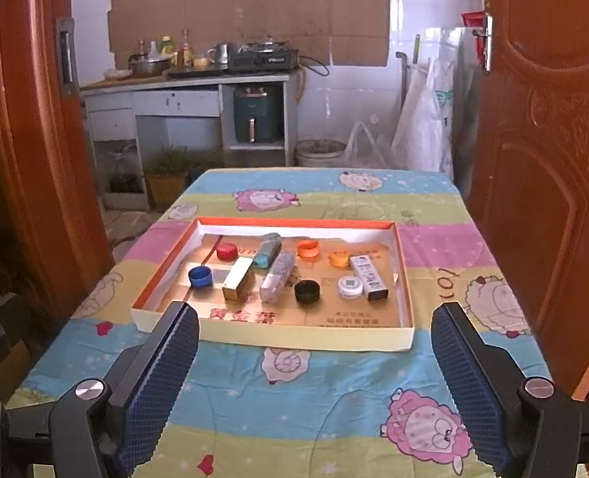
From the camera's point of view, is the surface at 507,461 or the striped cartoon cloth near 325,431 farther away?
the striped cartoon cloth near 325,431
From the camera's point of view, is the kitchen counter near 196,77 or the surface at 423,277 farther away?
the kitchen counter near 196,77
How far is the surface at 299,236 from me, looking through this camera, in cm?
58.7cm
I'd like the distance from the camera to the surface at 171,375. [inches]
3.9in
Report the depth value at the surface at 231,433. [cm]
30.9cm
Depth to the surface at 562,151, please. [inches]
26.3in
